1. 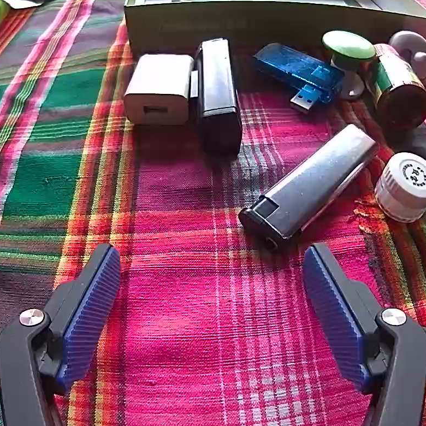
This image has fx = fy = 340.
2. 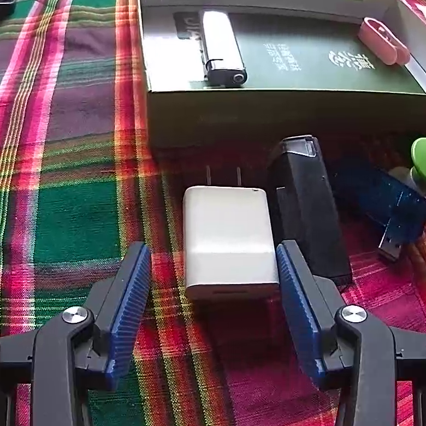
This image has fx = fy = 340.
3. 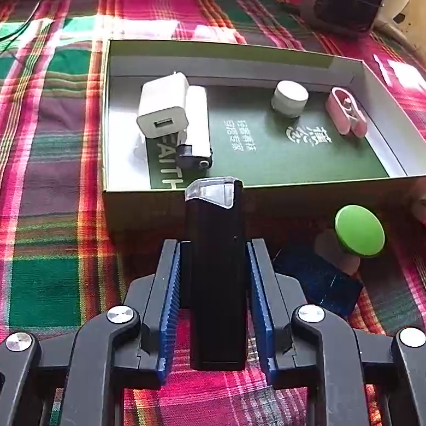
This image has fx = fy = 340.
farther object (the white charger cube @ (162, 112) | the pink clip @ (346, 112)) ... The pink clip
